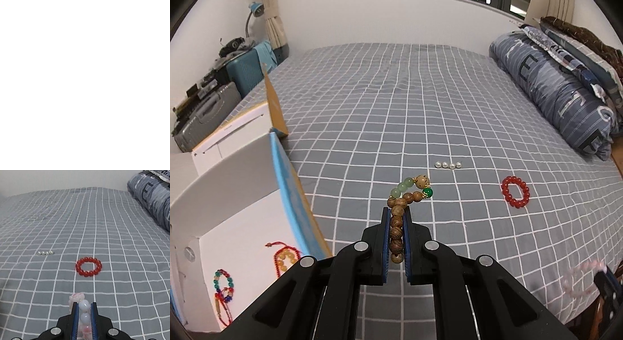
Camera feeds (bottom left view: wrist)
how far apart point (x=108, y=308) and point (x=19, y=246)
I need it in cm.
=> 40.3
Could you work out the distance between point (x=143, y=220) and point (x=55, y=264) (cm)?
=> 60.3
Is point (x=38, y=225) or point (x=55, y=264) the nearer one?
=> point (x=55, y=264)
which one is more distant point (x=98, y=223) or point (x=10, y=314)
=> point (x=98, y=223)
